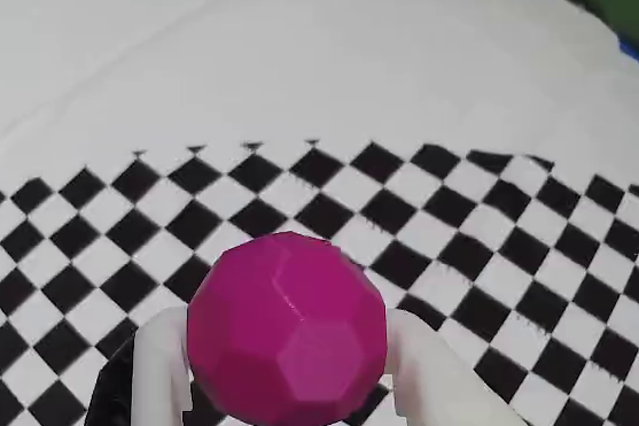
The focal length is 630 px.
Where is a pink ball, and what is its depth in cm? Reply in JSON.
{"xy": [288, 319], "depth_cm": 10.0}
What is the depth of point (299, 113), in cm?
31.2
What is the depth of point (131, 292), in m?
0.248
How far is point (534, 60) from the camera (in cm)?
34.6
